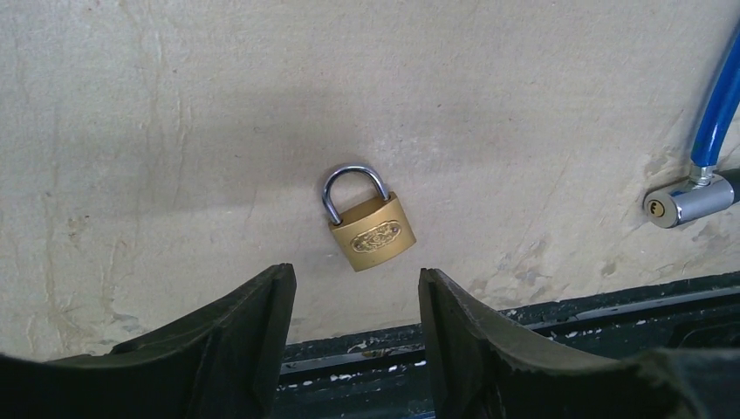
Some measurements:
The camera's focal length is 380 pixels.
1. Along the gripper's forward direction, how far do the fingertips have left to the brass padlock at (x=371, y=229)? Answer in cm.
Approximately 3.7 centimetres
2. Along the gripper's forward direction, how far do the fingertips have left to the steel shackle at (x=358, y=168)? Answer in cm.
Approximately 5.3 centimetres
